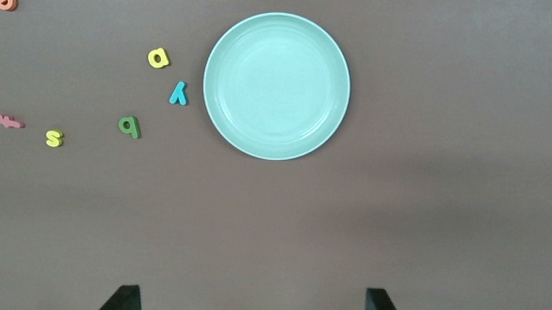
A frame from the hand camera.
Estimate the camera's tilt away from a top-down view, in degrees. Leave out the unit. 15
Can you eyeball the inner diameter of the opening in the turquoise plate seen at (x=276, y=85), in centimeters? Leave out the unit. 19
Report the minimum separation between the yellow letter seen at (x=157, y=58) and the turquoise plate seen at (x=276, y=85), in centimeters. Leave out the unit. 6
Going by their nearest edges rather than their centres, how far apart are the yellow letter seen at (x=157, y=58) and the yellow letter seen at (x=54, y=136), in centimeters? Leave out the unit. 17
